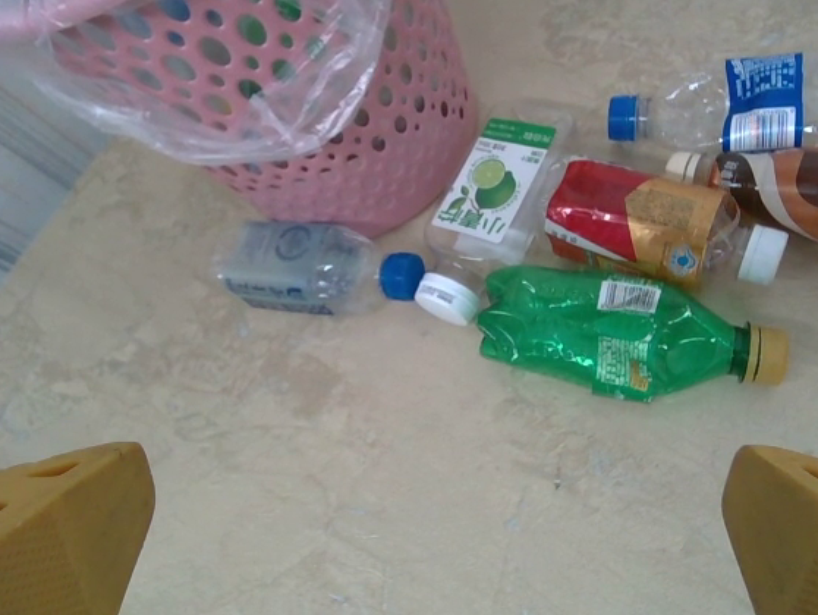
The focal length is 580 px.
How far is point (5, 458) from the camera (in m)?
0.479
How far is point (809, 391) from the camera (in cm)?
29.7
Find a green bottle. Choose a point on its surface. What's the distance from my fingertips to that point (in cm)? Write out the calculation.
Where the fingertips would meet: pixel (437, 472), depth ≈ 9.4 cm
Green bottle: pixel (606, 333), depth ≈ 31.6 cm
Forward = object depth - fingertip depth = 31.6 - 9.4 = 22.2 cm
Right of the fingertips ≈ 9.4 cm
Down from the fingertips ≈ 0.5 cm
Straight-line distance = sqrt(forward^2 + right^2 + down^2) = sqrt(22.2^2 + 9.4^2 + 0.5^2) = 24.1 cm
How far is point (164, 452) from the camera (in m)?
0.423
